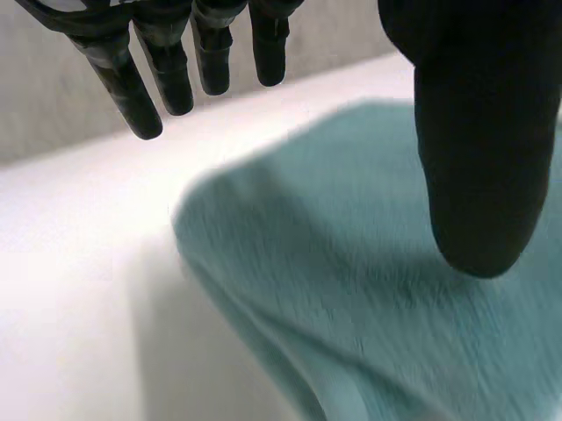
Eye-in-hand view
In this image, the depth of the surface at (165,180) is roughly 15.4 inches.
The camera sees the surface at (81,321) at a depth of 8.9 inches.
Of the surface at (342,26) and the surface at (87,303), the one farther from the camera is the surface at (342,26).
The nearer to the camera, of the surface at (179,117) and the surface at (113,173), is the surface at (113,173).
The surface at (55,177) appears at a camera distance of 18.2 inches.
